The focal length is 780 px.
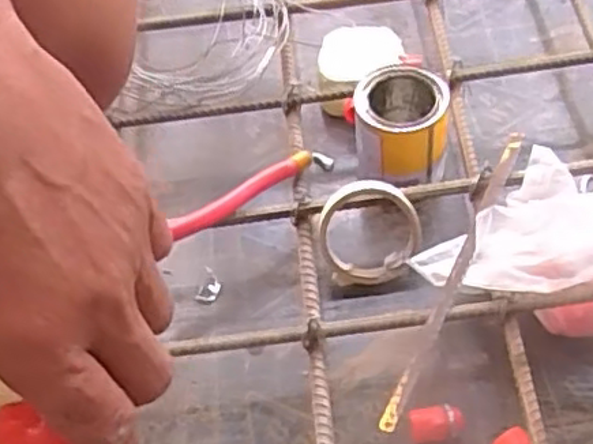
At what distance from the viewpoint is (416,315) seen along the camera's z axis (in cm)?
61.0

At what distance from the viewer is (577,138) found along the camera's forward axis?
797mm

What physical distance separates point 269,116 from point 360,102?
0.150 metres

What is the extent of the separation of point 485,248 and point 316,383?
6.84 inches

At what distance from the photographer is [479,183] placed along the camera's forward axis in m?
0.683

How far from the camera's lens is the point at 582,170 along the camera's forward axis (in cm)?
68.0

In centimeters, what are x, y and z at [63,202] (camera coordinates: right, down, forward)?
(-6.6, -0.5, 22.9)

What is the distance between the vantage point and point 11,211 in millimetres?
217

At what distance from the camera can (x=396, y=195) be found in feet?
2.205

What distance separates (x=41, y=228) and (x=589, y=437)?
506 mm

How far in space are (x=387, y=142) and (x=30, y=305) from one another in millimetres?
524

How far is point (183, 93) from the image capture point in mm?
770

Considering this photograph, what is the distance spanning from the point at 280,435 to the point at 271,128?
350mm

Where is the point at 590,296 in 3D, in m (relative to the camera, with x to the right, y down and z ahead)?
(0.232, 0.059, 0.601)

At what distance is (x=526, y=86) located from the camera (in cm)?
81.7

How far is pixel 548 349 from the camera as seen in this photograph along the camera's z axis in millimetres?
632

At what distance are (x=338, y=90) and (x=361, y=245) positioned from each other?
0.160 meters

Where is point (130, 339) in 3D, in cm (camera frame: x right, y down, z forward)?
(-5.4, 3.9, 25.4)
